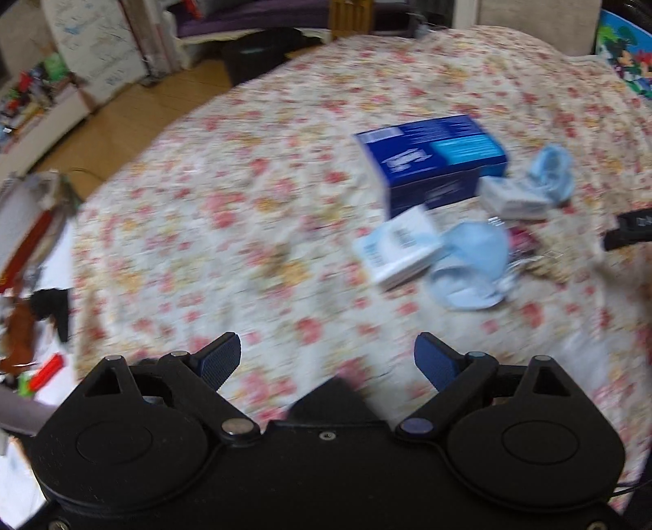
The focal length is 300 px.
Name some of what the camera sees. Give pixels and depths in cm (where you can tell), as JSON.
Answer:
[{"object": "crumpled light blue face mask", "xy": [475, 267], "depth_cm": 23.1}, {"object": "white-and-pale-blue flat packet", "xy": [397, 250], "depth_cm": 25.0}, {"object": "white table", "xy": [57, 261]}, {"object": "dark blue cardboard tissue box", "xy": [436, 159], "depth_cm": 27.7}]

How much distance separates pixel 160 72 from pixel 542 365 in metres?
2.557

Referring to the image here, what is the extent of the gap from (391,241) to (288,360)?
5.33 inches

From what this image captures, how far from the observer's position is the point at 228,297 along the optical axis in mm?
288

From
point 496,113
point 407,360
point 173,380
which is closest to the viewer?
point 173,380

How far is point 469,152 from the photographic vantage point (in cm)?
27.8

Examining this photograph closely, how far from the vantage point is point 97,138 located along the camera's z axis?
1.384 m

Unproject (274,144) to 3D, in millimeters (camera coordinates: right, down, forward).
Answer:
(-75, -165, 386)

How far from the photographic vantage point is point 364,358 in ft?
0.809

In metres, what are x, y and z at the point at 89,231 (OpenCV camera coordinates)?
(-0.408, -0.059, 0.398)

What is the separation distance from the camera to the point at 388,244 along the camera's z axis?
256mm

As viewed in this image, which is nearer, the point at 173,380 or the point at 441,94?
the point at 173,380

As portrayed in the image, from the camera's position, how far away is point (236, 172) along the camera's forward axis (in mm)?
362

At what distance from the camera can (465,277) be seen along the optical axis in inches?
9.27

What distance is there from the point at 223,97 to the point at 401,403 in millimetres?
606

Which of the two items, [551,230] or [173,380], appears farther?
[551,230]

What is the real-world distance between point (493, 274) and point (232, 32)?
5.795 feet

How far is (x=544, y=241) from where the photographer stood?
0.271m
